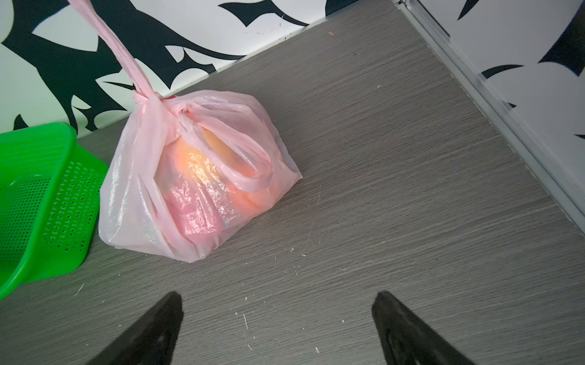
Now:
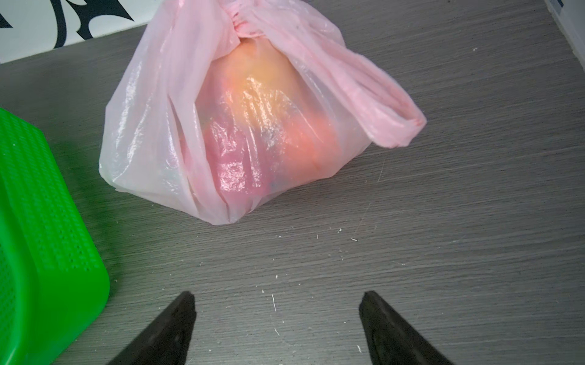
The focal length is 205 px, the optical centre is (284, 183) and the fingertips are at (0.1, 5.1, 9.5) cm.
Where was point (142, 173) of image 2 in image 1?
[128, 232]
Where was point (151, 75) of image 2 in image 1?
[129, 161]
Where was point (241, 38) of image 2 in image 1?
[182, 130]
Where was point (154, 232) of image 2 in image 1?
[148, 278]
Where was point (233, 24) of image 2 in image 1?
[177, 119]
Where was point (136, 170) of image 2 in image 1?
[125, 230]
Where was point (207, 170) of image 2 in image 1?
[171, 221]
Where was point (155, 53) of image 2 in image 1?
[131, 146]
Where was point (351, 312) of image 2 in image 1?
[307, 319]
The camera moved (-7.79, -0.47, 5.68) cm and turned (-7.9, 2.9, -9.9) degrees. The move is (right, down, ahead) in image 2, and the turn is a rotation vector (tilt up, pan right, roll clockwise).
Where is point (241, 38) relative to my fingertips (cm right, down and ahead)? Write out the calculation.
Match in image 1: (182, 130)
Lens distortion: small
Without the rotation = (182, 130) rotated by (7.9, -2.9, 9.9) degrees = (177, 77)
Shift in x = 177 - 241 = -64 px
Pixels from centre = 177 - 284 = -107 px
Depth = (focal length * move right - pixels from centre * move ahead) / shift = (205 * (-7.79) - (-107) * 5.68) / (-64) = (-1596.95 - (-607.76)) / (-64) = -989.19 / (-64) = 15.5 cm
Right of the camera: about -3.2 cm
Down from the camera: about -10.3 cm
Offset = (right, down, depth) - fingertips = (-3.2, -10.3, 15.5) - (0.1, 5.1, 9.5) = (-3.3, -15.4, 6.0) cm
Between the fingers? no
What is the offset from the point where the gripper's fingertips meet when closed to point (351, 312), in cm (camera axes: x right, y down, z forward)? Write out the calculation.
Match in image 1: (307, 319)
Lens distortion: small
Without the rotation = (307, 319) rotated by (7.9, -2.9, 9.9) degrees = (276, 282)
Shift in x = 276 - 351 = -75 px
Pixels from centre = 276 - 284 = -8 px
Depth = (focal length * move right - pixels from centre * move ahead) / shift = (205 * (-7.79) - (-8) * 5.68) / (-75) = (-1596.95 - (-45.44)) / (-75) = -1551.51 / (-75) = 20.7 cm
Right of the camera: about 6.8 cm
Down from the camera: about 12.2 cm
Offset = (right, down, depth) - fingertips = (6.8, 12.2, 20.7) - (0.1, 5.1, 9.5) = (6.7, 7.1, 11.2) cm
Between the fingers? no
